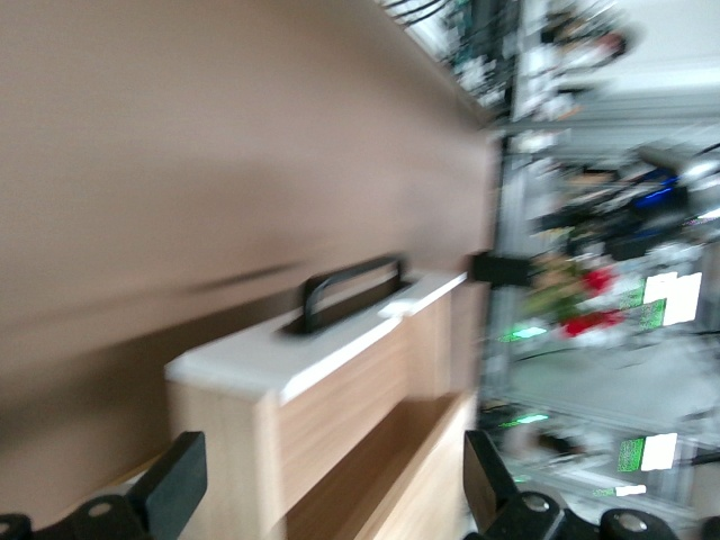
How far apart are the fingertips and the handle at (316, 286) in inches? Leave out the unit.
7.3
